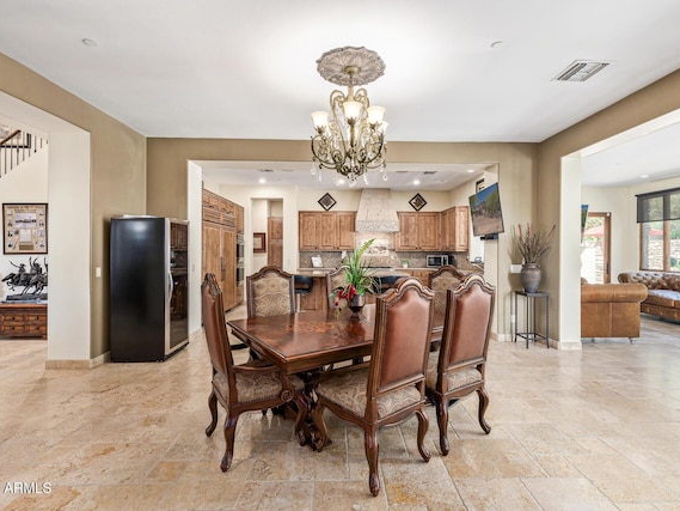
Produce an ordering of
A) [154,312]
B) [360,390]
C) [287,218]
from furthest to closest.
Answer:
[287,218] > [154,312] > [360,390]

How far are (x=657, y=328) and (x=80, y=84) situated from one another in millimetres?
8669

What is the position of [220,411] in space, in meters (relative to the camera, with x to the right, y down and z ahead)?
(-0.99, 1.29, 2.91)

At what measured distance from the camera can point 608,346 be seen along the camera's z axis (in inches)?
185

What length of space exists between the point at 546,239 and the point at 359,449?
155 inches

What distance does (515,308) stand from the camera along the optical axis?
4938 mm

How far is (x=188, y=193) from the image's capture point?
485 centimetres

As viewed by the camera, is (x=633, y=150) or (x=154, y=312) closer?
(x=154, y=312)

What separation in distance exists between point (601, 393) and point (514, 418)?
3.72 feet

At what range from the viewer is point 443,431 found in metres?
2.20

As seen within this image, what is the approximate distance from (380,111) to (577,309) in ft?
12.6

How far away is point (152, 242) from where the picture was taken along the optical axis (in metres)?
4.04

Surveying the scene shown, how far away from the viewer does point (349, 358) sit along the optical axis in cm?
212

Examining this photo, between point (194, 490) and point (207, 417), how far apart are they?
87 cm

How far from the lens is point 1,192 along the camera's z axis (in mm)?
5528

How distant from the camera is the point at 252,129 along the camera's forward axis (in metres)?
4.50

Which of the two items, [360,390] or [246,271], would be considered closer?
[360,390]

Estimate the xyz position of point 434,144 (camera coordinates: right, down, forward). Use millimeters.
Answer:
(1351, -1586, 4931)

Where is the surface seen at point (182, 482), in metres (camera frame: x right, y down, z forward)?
(-0.89, 1.28, 1.99)

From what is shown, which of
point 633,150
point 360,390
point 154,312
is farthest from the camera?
point 633,150

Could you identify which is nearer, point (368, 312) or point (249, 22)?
point (249, 22)

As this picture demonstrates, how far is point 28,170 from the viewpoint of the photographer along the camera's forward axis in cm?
555

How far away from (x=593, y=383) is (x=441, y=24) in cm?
351
